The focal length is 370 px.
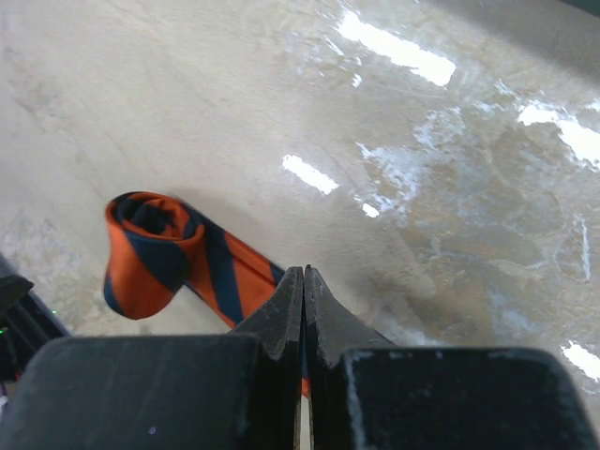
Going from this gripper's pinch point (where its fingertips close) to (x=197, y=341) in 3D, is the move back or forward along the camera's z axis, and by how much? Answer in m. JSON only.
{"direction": "back", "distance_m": 0.116}

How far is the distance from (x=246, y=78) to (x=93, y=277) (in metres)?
0.208

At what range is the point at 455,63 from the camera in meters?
0.144

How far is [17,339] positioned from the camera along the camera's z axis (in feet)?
1.148

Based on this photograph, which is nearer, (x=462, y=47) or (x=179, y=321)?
(x=462, y=47)

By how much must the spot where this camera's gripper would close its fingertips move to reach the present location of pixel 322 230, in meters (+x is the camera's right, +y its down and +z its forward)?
(0.009, -0.018, 0.037)

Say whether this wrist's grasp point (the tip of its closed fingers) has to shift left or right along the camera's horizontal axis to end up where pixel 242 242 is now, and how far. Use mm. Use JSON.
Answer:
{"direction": "left", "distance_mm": 36}

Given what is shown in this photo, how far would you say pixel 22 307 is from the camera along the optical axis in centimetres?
35.3

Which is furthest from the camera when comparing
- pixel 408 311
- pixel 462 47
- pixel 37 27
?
pixel 37 27

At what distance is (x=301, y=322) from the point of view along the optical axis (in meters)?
0.091

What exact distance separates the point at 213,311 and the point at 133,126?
131mm

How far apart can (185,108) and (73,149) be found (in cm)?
12.1

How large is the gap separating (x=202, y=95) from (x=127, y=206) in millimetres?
75

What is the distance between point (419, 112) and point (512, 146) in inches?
1.52

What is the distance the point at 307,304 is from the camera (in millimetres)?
103

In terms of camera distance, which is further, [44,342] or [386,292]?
[44,342]

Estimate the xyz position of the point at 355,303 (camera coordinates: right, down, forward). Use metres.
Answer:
(0.024, 0.036, 0.184)

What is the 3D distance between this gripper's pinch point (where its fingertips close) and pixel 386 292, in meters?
0.048

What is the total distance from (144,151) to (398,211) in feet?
0.555

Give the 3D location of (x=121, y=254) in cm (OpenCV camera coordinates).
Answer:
(-9.1, 1.2, 17.9)

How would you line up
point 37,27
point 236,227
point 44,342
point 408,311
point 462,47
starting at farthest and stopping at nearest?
point 44,342 > point 37,27 > point 236,227 > point 408,311 > point 462,47

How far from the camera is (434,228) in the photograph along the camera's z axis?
0.160m

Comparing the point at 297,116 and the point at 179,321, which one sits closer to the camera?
the point at 297,116

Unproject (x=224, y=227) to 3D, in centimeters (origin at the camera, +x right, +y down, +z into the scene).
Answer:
(-4.9, -0.2, 21.7)

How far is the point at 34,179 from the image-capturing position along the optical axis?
1.017 ft

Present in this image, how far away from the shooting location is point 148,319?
0.879ft

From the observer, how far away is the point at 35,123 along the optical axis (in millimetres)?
294
